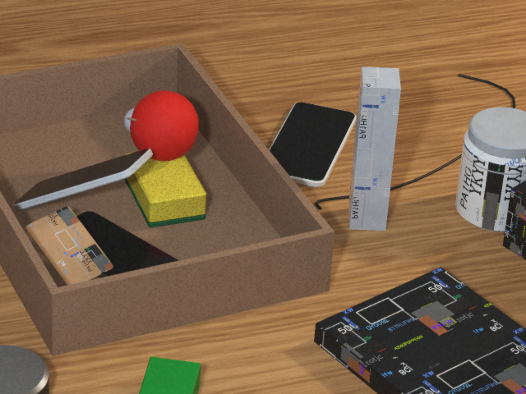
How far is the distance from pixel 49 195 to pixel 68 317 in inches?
8.17

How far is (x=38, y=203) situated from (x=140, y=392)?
0.324 meters

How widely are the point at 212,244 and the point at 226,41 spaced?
1.418 feet

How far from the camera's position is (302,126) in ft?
7.620

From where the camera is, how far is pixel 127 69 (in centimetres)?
231.0

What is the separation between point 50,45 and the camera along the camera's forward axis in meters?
2.460

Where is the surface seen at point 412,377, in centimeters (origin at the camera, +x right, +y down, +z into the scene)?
(14.2, 17.3, 193.4)

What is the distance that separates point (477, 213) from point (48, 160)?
47.8cm

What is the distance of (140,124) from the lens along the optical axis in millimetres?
2156

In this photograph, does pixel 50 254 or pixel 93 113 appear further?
pixel 93 113

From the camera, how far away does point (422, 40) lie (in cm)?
251.8

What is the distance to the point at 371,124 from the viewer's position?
2097mm

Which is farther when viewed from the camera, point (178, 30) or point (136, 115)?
point (178, 30)

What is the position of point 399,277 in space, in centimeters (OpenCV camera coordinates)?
(14.2, 8.3, 210.7)

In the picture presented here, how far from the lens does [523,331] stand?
2.004 meters

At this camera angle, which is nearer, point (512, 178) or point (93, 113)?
point (512, 178)

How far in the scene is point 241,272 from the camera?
79.29 inches
